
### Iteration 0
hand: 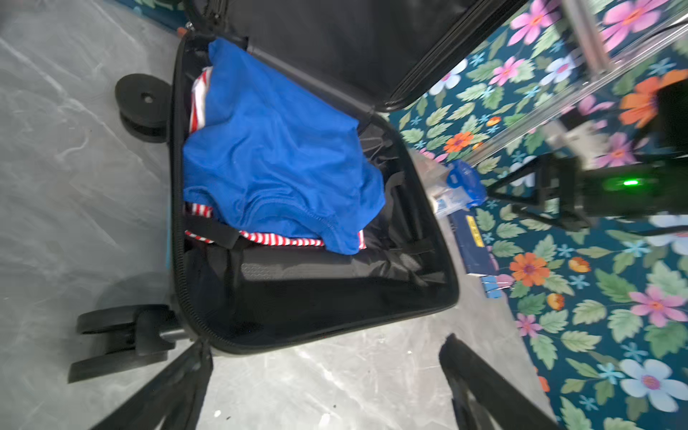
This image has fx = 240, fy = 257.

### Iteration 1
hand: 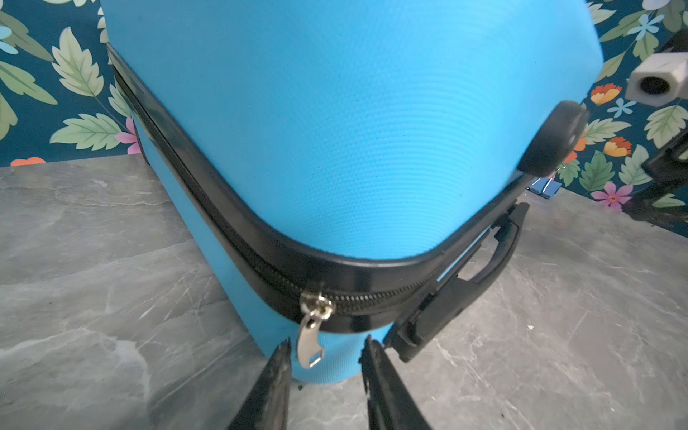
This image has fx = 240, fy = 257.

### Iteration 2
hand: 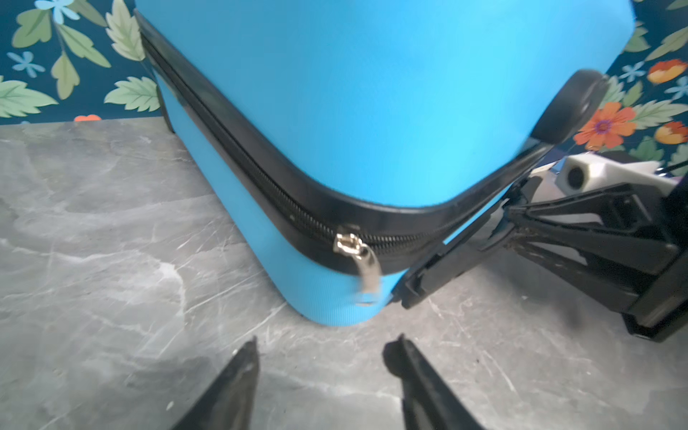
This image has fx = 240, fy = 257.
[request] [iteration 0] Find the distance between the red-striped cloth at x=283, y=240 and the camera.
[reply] 299 mm.
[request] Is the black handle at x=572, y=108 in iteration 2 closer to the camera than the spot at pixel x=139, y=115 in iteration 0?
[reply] Yep.
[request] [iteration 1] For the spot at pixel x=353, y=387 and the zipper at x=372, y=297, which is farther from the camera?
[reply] The spot at pixel x=353, y=387.
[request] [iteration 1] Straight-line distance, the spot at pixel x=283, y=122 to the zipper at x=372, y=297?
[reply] 66 mm.
